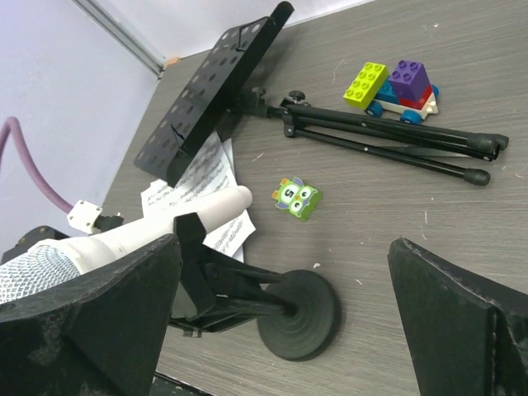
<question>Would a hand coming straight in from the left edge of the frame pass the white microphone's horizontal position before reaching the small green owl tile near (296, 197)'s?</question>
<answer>yes</answer>
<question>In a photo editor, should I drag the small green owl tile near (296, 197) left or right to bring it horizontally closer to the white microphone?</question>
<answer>left</answer>
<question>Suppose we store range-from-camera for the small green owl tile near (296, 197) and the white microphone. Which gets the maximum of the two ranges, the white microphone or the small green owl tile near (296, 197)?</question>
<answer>the small green owl tile</answer>
